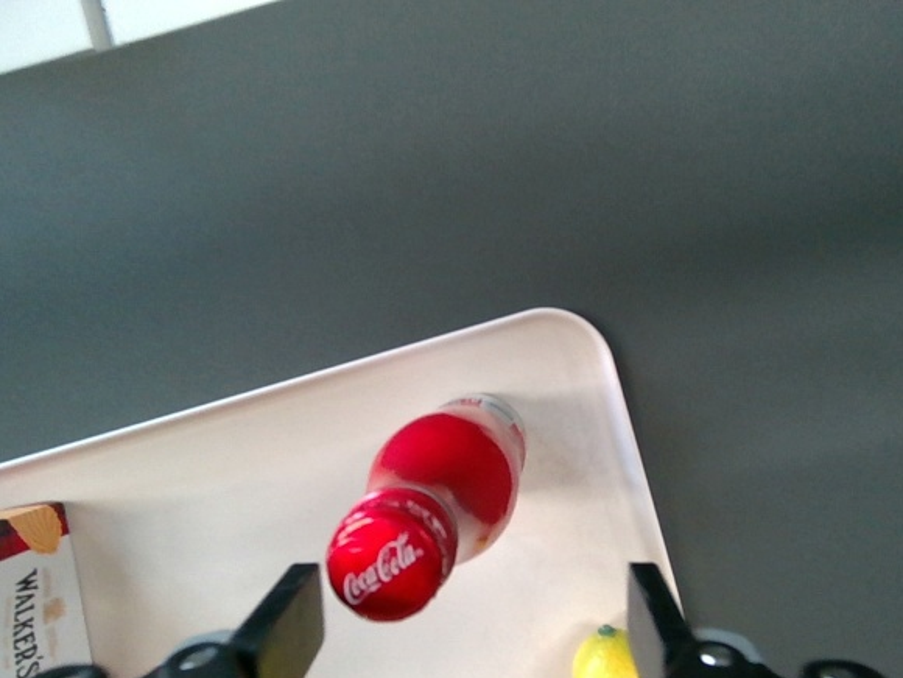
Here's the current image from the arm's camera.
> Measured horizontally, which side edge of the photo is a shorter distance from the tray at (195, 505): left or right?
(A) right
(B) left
(B) left
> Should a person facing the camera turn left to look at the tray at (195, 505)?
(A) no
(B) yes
(A) no
